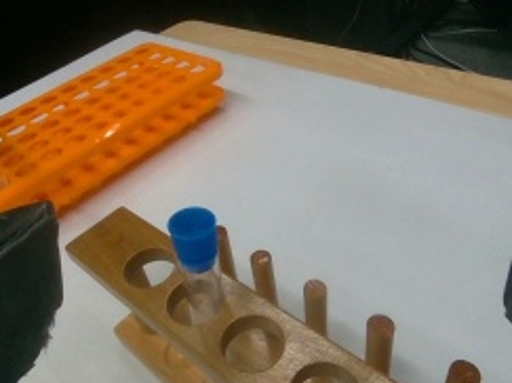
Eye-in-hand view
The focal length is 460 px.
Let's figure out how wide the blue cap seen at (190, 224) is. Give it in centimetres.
Somewhere near 1.4 centimetres.
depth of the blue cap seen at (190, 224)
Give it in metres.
Depth: 0.155 metres.
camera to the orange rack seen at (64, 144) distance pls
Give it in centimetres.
It's 36.6 centimetres away.
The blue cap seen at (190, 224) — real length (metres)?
Probably 0.022 metres.
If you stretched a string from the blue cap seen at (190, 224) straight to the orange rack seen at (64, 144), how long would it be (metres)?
It comes to 0.249 metres.
